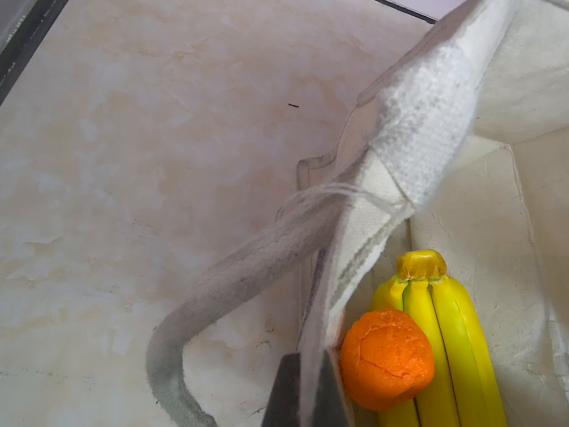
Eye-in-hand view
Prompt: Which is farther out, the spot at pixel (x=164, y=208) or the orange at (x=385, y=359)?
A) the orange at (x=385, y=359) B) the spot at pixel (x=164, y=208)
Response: B)

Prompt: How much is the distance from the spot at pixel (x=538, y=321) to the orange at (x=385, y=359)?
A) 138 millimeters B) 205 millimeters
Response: A)

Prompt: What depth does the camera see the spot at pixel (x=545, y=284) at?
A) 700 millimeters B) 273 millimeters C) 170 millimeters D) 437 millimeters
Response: B)

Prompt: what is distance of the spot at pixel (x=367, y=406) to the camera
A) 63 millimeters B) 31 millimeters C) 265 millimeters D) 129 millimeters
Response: C)

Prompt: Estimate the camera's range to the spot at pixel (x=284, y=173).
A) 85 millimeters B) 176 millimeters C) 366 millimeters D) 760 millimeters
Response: C)

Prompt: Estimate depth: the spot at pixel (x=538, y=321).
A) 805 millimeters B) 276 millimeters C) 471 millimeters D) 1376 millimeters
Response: B)

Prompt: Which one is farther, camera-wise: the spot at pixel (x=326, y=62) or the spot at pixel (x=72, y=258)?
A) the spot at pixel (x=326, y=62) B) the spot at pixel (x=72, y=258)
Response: A)

